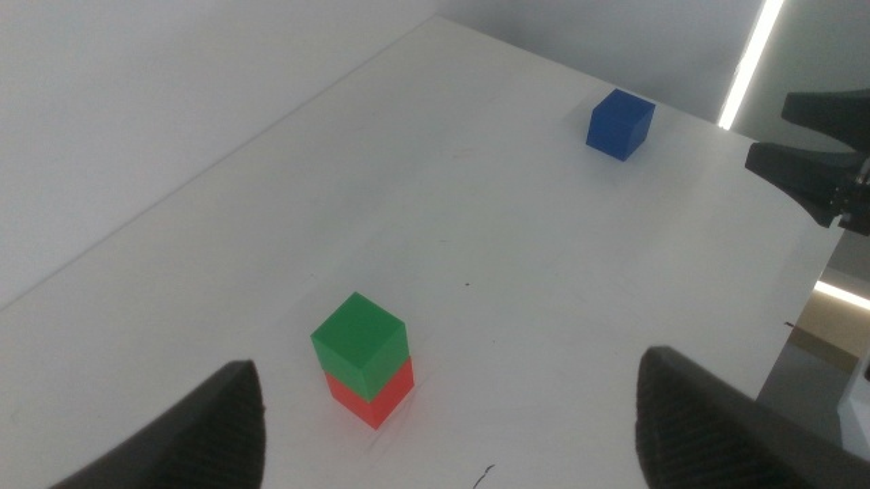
1. If the arm drove the camera straight at either of the blue cube at 623,110 or the green cube at 360,338 at the same speed, which would leave more time to stop before impact?
the blue cube
2. If this photo were rotated a full 360 degrees, would the green cube at 360,338 end up to the right or left of the blue cube at 623,110?
left
3. If the image were flipped so that up becomes down, which side of the blue cube at 623,110 would the green cube at 360,338 be on, right or left?
left
